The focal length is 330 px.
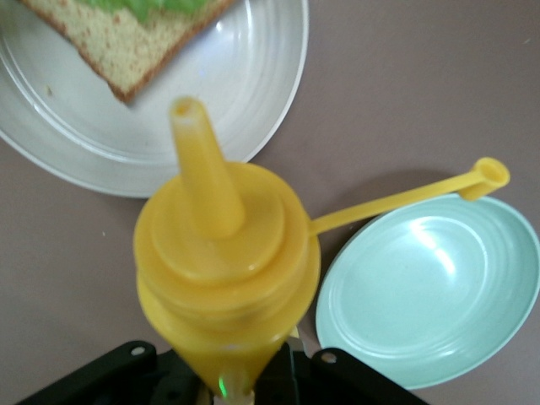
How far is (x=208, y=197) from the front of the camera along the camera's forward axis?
8.5 centimetres

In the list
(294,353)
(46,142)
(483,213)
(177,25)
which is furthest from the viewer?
(483,213)

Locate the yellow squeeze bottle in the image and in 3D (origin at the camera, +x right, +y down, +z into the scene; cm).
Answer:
(226, 270), at (-1.1, 1.7, 8.2)

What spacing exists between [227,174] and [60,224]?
20.9cm

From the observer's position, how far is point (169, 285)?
3.21 inches

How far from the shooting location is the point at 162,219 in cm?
8.8

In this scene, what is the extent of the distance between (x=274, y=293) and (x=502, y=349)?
15.10 inches

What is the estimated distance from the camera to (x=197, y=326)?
8.1cm

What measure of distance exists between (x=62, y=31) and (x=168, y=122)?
73 millimetres

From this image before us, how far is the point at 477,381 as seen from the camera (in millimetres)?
360

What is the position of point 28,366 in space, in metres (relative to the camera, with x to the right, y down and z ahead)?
(-0.213, 0.142, 0.282)

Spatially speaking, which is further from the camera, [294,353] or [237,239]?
[294,353]

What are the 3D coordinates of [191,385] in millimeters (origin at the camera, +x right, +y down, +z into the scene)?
(-22, 51, 91)

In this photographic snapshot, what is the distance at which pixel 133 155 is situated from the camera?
0.223 m

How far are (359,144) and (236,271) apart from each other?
0.190 meters

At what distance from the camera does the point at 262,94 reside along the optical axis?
0.699 feet

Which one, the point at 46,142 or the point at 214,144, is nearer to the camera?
the point at 214,144

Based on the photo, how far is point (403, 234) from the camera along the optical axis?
27.1 centimetres

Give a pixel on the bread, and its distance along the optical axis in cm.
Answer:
(127, 55), 18.5 cm
